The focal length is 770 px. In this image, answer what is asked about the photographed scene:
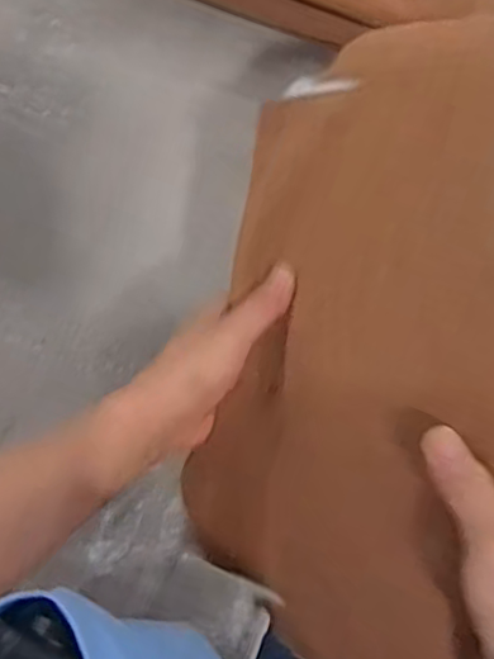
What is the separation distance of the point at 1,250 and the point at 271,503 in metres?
0.36

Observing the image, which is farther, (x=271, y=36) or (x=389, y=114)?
(x=271, y=36)

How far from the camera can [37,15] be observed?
2.630ft

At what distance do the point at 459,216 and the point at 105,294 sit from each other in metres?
0.38

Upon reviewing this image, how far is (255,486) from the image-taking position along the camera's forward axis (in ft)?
1.83

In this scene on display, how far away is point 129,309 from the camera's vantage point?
701mm

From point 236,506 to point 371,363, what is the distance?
0.17 metres

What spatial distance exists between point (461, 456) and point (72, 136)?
0.52 m

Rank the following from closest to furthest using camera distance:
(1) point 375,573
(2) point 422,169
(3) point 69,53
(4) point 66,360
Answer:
(2) point 422,169
(1) point 375,573
(4) point 66,360
(3) point 69,53

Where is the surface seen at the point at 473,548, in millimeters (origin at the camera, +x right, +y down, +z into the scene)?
(110, 107, 384)

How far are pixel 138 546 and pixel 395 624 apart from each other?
25.5cm

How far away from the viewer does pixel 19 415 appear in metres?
0.69

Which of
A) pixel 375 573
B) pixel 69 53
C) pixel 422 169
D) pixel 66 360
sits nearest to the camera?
pixel 422 169

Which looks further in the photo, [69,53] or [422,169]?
[69,53]

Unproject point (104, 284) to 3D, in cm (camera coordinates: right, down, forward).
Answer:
(-13.2, -4.2, 70.6)

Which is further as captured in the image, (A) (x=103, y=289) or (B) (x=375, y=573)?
(A) (x=103, y=289)

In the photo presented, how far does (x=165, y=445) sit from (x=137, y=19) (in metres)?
0.49

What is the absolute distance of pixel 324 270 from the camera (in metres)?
0.49

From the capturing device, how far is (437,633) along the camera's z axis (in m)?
0.47

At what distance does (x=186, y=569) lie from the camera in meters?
0.67

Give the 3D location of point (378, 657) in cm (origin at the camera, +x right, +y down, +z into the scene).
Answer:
(8.4, 21.0, 50.4)

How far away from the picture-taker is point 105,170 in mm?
737

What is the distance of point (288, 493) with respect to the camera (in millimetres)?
544
